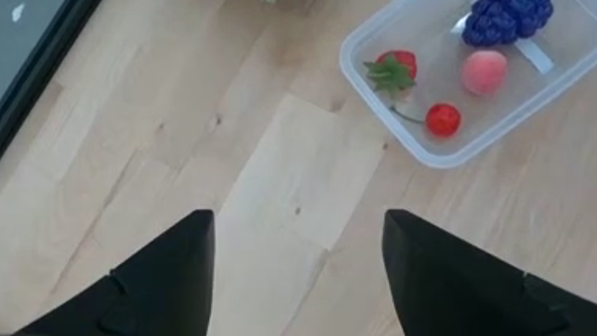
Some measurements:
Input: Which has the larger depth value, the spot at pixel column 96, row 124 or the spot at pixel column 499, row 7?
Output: spot at pixel column 96, row 124
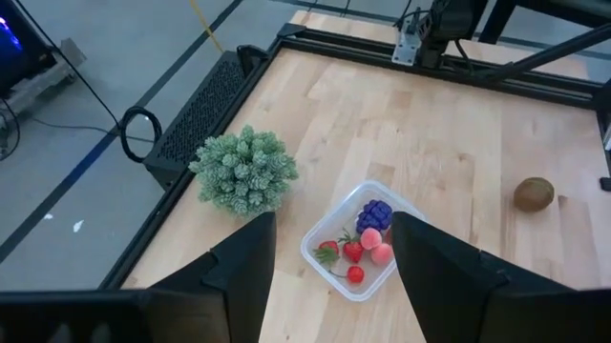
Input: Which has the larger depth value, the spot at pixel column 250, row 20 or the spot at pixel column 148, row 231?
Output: spot at pixel column 250, row 20
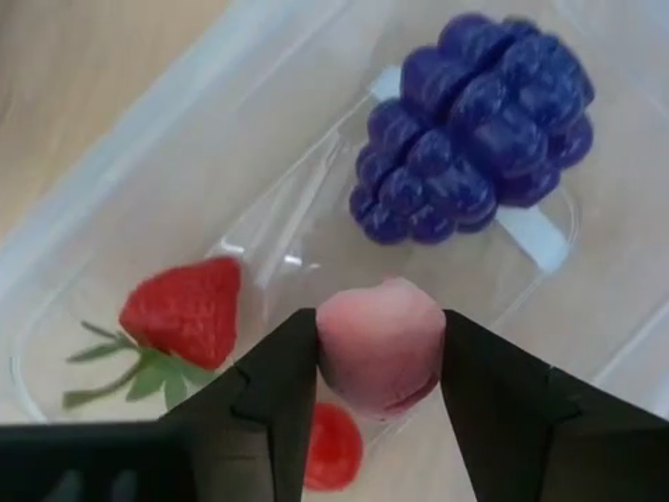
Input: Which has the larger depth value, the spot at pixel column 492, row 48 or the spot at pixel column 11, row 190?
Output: spot at pixel column 11, row 190
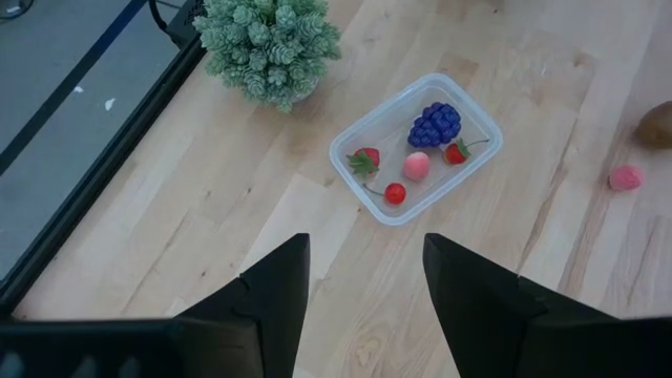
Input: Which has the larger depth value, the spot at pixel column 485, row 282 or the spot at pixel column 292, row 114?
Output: spot at pixel column 292, row 114
